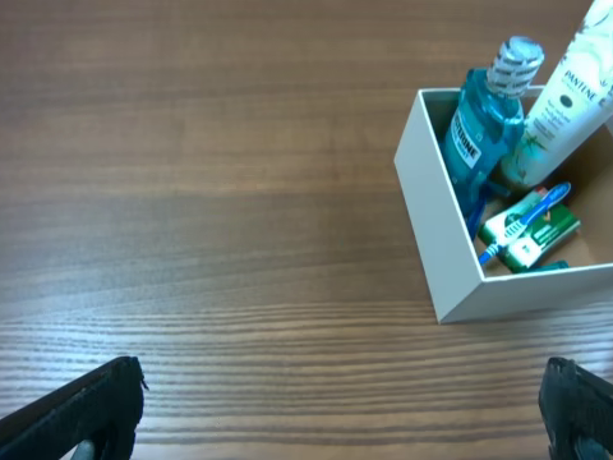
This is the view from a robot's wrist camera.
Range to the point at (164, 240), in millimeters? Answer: 396 mm
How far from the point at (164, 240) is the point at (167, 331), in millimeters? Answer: 86 mm
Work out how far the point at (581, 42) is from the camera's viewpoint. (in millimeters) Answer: 300 mm
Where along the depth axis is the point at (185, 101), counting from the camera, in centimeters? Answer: 48.3 cm
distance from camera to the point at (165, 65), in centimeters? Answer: 50.9 cm
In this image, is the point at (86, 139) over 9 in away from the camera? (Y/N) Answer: Y
